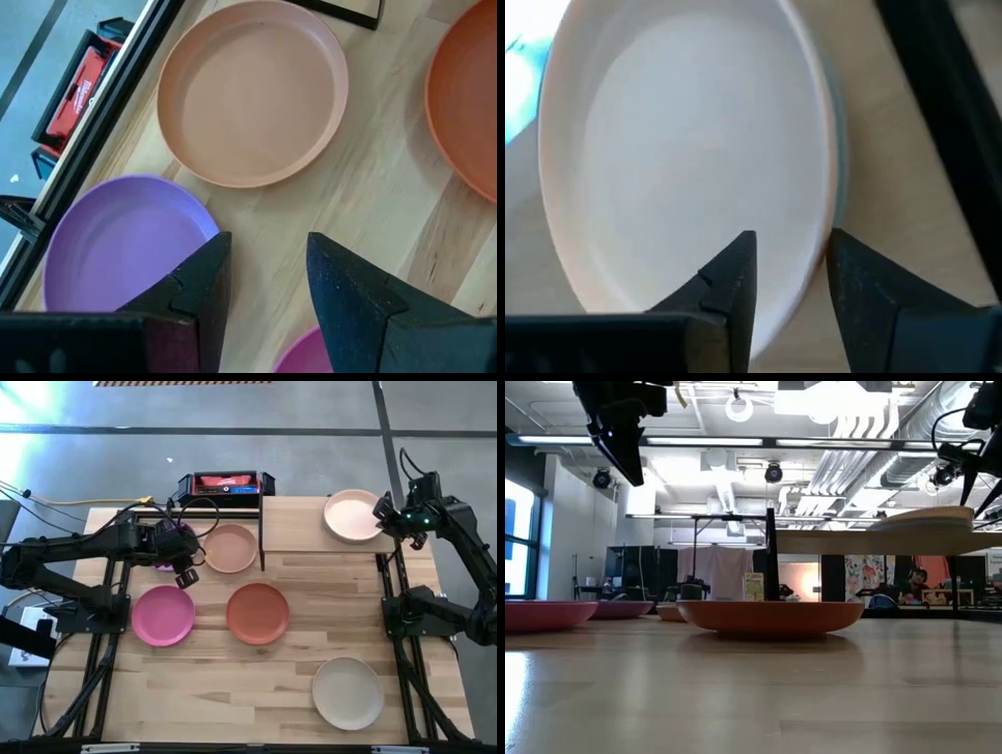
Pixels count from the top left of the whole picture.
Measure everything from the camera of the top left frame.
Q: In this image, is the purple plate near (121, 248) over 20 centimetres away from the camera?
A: yes
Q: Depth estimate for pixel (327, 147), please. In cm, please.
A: It's 31.0 centimetres away.
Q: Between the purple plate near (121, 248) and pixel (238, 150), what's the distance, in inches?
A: Around 6.2 inches, point to point.
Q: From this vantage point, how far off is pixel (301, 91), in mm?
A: It's roughly 325 millimetres from the lens.
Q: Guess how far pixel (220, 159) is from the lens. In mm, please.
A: 334 millimetres, roughly.
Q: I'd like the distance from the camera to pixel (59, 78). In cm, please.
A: Roughly 155.8 centimetres.
